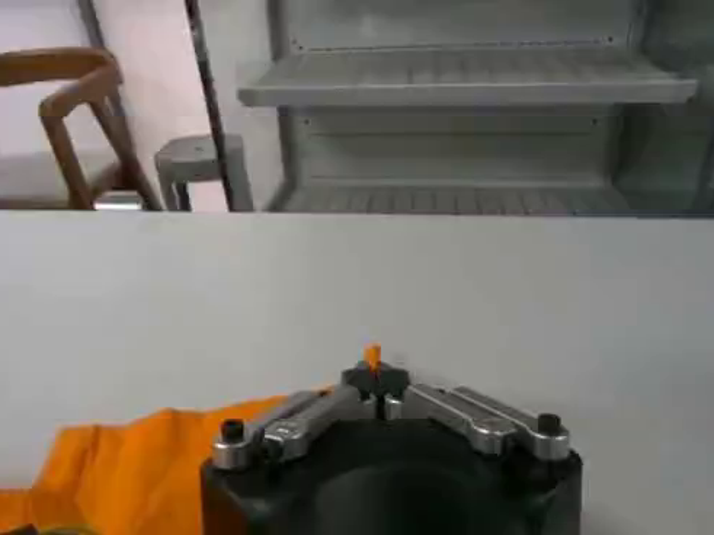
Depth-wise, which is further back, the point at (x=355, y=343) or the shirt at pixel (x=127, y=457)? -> point at (x=355, y=343)
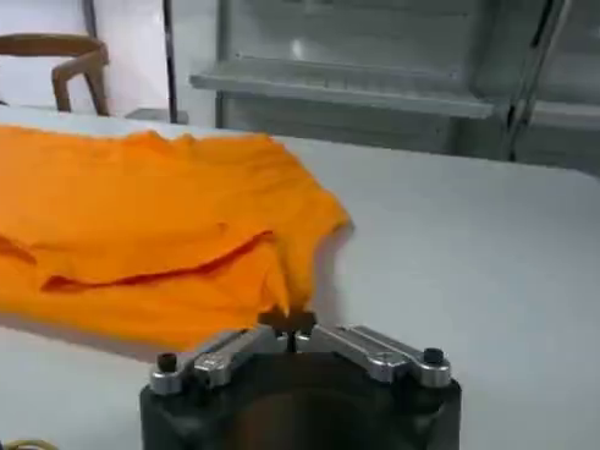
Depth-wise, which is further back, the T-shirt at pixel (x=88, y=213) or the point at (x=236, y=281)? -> T-shirt at pixel (x=88, y=213)
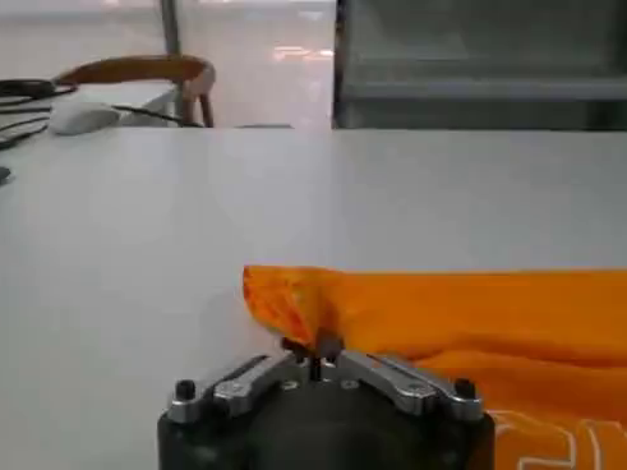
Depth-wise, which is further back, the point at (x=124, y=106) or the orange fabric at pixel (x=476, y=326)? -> point at (x=124, y=106)
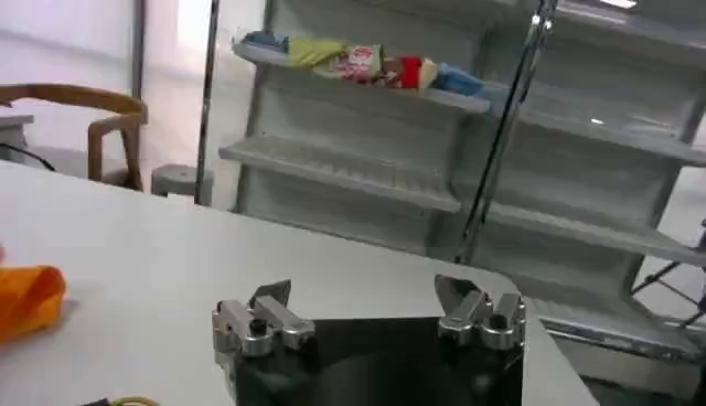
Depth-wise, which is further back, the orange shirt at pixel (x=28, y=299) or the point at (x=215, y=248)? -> point at (x=215, y=248)
